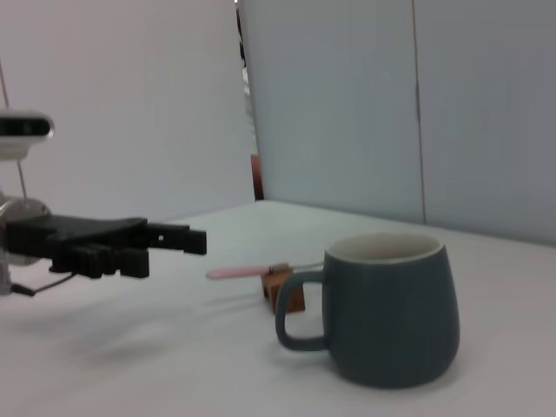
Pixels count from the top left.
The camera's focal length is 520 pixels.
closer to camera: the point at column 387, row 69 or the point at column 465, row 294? point at column 465, row 294
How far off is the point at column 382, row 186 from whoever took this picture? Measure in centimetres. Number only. 79.6
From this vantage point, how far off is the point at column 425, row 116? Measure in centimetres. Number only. 70.4
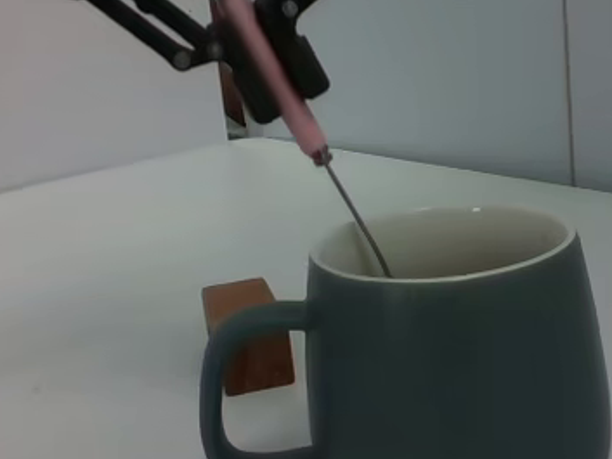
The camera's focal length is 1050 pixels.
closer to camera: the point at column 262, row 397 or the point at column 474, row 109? point at column 262, row 397
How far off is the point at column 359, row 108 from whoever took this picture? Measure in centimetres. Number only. 86.3
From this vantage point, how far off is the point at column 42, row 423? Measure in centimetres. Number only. 42.8
